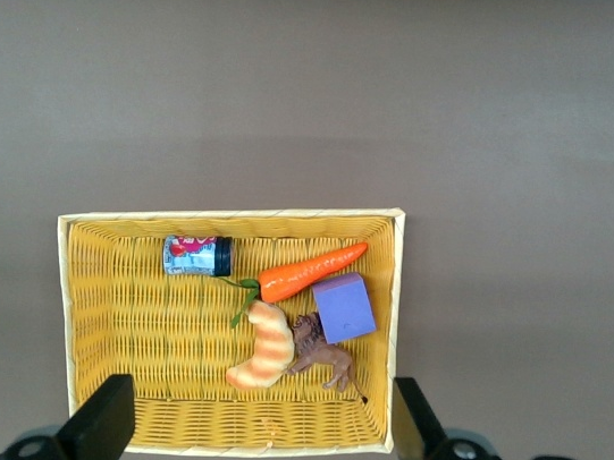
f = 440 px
how about the point at (545,317), is it farther than 30cm from the camera
True or false?
Answer: true
Judging from the image, how far is the point at (545,317) from the yellow basket near (101,329)? Tell me briefly.
Answer: About 57.1cm, straight-line.
depth from camera for the point at (120,330)
Answer in a sentence.
Answer: The point at (120,330) sits about 56.1cm away.
Range to the yellow basket near (101,329)? Tell me briefly.
Answer: Around 54.7cm.
Guess how far the point at (201,181) is from the lens. Tell me briefly.
Answer: 54.7cm or so.
How far away from the viewer does the point at (9,134) sit? Tell me briefly.
Answer: 53.4cm.
